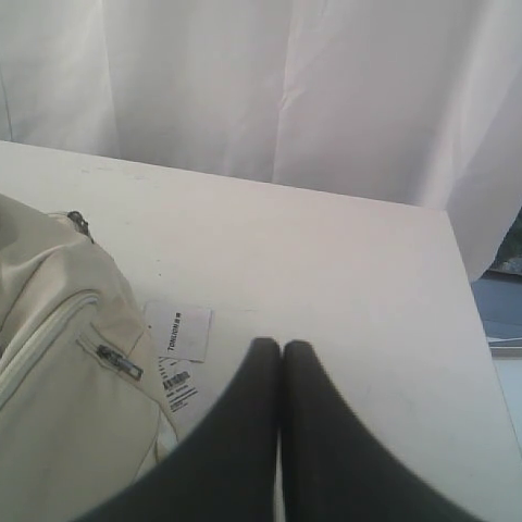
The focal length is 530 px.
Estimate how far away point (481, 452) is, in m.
0.495
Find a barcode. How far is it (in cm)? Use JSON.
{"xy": [179, 377], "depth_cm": 51.4}
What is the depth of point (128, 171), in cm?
75.6
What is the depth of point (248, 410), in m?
0.086
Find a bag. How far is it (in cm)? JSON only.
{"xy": [51, 419], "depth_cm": 35.4}
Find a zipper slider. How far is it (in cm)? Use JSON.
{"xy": [104, 352], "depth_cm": 42.7}
